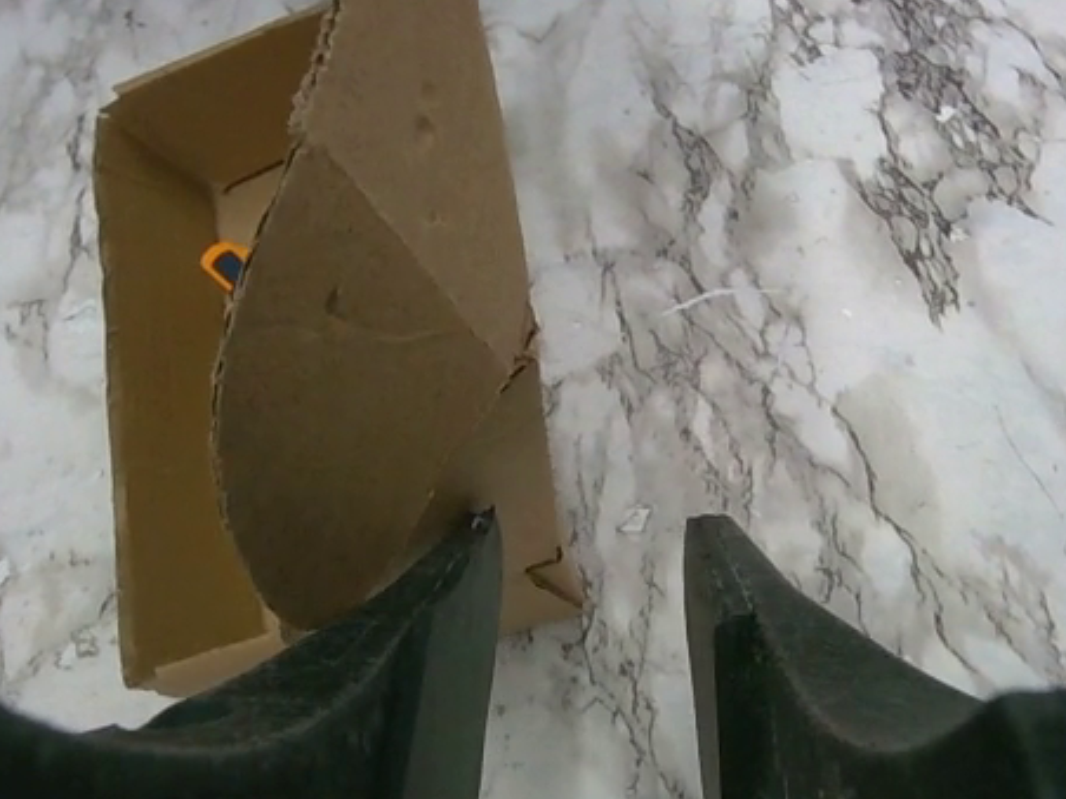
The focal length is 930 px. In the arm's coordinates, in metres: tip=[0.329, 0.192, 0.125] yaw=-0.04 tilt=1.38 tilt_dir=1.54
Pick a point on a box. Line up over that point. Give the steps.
Box: pixel (312, 425)
Spot straight below the gripper: (622, 686)
Gap right in the picture ≈ -0.028 m
Gap up in the picture ≈ -0.006 m (measured in the arm's xy plane; from this camera angle, the point appears above the landing spot)
Picture right, in the arm's axes = (cos(yaw), sin(yaw)) = (cos(-0.04), sin(-0.04)) = (0.999, -0.040)
Picture up, in the arm's axes = (-sin(yaw), cos(yaw)) = (0.040, 0.999)
Move = gap right · picture right + gap up · picture up = -0.028 · (0.999, -0.040) + (-0.006) · (0.040, 0.999) = (-0.028, -0.005) m
Target = tip + move = (0.329, 0.192) + (-0.028, -0.005) = (0.301, 0.187) m
Length of the move = √((-0.028)² + (-0.005)²) = 0.028 m
Lined up before moving (within 0.02 m)? 0.028 ≥ 0.02, so no
